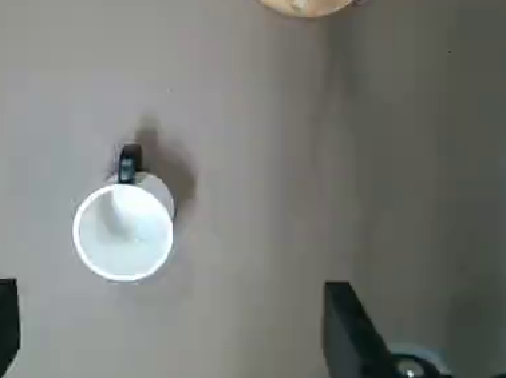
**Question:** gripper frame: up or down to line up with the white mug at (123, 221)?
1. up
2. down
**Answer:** 2

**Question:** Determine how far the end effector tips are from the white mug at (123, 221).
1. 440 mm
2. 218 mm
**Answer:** 1

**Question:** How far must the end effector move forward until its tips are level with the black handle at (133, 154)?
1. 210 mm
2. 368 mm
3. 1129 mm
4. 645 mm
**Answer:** 2

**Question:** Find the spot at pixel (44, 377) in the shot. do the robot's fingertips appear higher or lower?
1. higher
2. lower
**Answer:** 1

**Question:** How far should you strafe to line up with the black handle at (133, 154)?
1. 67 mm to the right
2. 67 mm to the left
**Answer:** 2

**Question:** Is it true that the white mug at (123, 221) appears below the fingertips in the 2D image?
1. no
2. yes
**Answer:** 1

